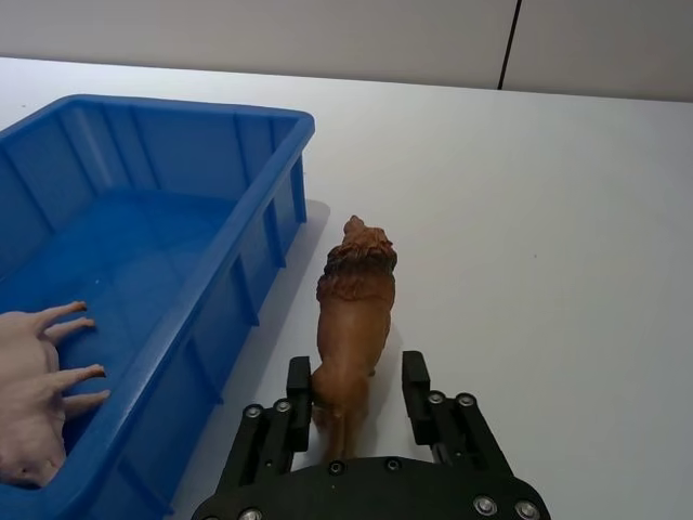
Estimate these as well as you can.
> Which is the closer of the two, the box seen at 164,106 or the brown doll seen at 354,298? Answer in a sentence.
Measured from the camera, the closer of the box seen at 164,106 and the brown doll seen at 354,298 is the brown doll.
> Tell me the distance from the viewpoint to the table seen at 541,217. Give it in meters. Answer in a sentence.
In camera coordinates, the table seen at 541,217 has a depth of 0.309m.
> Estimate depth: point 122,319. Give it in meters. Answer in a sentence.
The distance from the camera to point 122,319 is 0.237m.
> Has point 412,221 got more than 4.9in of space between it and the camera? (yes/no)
yes
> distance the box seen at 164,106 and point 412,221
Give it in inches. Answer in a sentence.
From the box seen at 164,106 to point 412,221 it is 7.2in.
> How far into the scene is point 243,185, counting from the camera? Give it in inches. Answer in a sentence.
The depth of point 243,185 is 12.0in.
